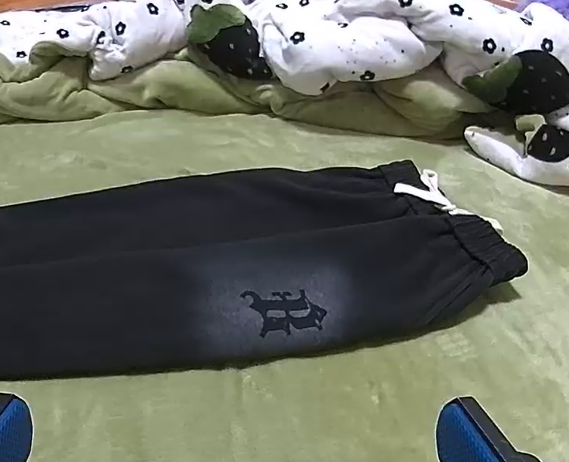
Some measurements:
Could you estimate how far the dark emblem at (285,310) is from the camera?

42.7 centimetres

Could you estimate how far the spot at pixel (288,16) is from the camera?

85.3 centimetres

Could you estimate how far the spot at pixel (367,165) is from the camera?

74.7 centimetres

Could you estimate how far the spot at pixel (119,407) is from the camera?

34.5 centimetres

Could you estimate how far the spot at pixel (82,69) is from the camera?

87.3 centimetres

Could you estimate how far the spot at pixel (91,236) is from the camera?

52.7 centimetres

